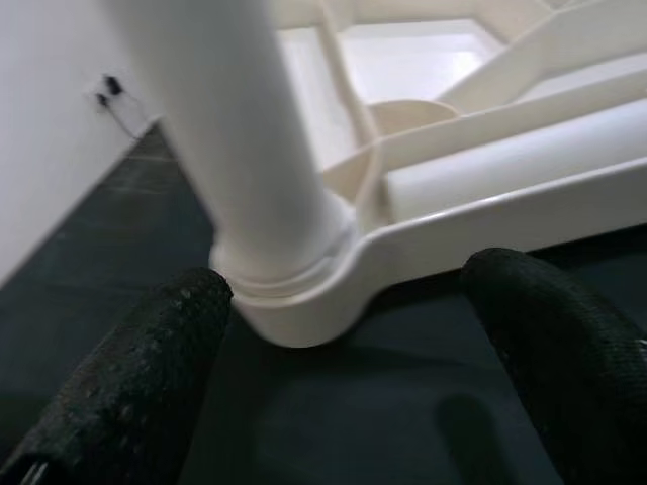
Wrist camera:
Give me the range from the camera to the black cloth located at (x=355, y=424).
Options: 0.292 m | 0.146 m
0.146 m
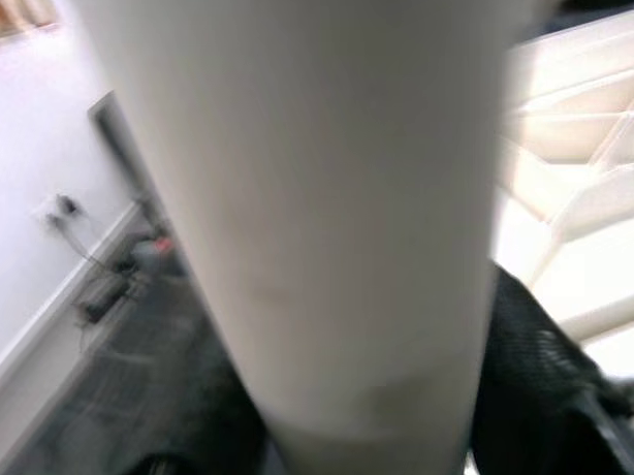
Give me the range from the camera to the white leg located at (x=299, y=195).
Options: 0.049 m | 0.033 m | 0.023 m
0.049 m
